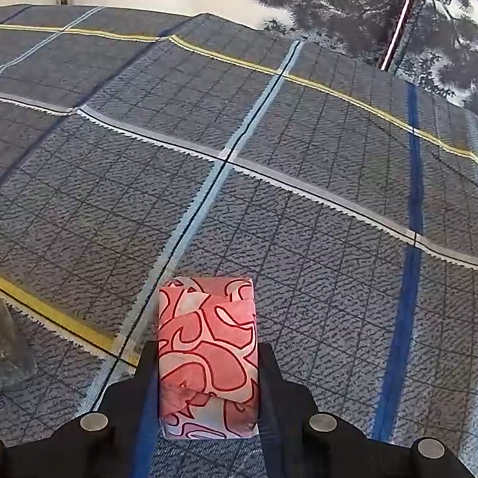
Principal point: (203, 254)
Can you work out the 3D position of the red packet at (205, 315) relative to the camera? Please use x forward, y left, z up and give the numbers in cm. (11.2, 0.0, -1.8)
